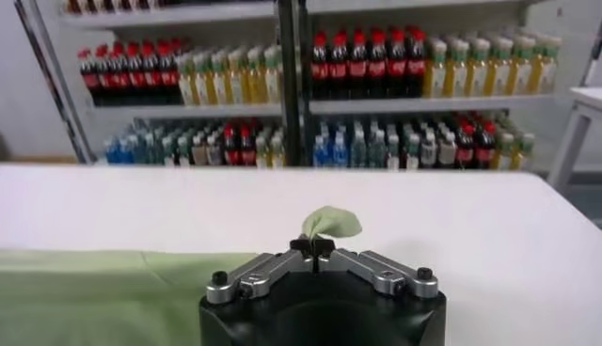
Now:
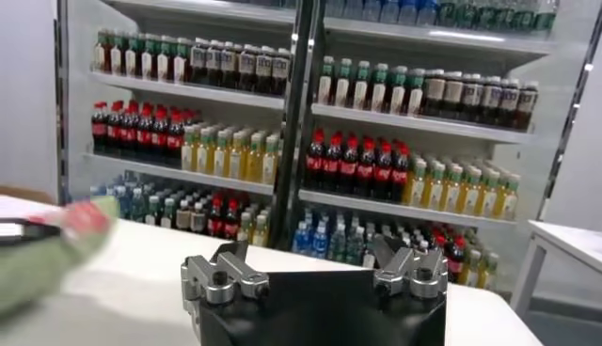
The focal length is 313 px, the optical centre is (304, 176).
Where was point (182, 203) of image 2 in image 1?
[195, 140]
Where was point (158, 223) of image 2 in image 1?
[177, 163]
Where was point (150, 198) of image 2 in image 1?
[164, 141]
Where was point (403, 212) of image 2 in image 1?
[425, 107]
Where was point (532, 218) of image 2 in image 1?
[575, 85]
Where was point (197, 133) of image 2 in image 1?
[190, 62]
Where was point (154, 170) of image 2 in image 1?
[159, 112]
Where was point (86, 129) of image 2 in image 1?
[78, 83]
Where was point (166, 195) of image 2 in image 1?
[178, 135]
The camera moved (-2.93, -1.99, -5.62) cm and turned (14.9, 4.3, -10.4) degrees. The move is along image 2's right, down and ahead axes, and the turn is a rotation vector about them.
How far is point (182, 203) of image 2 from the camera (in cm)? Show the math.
Same point in image 1: (195, 140)
Lens distortion: small
Without the rotation = (195, 140) rotated by (-14.9, -4.3, 10.4) degrees = (170, 200)
Parallax in x = 170 - 182 = -12 px
Pixels from centre = 170 - 304 = -134 px
Depth = (focal length · move right - pixels from centre · move ahead) / parallax = (313 · (-2.93) - (-134) · (-5.62)) / (-12) = (-917.09 - 753.08) / (-12) = -1670.17 / (-12) = 139.2 cm
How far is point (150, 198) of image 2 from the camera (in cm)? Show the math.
Same point in image 1: (164, 141)
Lens distortion: small
Without the rotation = (164, 141) rotated by (-14.9, -4.3, 10.4) degrees = (137, 195)
Parallax in x = 137 - 150 = -13 px
Pixels from centre = 137 - 304 = -167 px
Depth = (focal length · move right - pixels from centre · move ahead) / parallax = (313 · (-2.93) - (-167) · (-5.62)) / (-13) = (-917.09 - 938.54) / (-13) = -1855.63 / (-13) = 142.7 cm
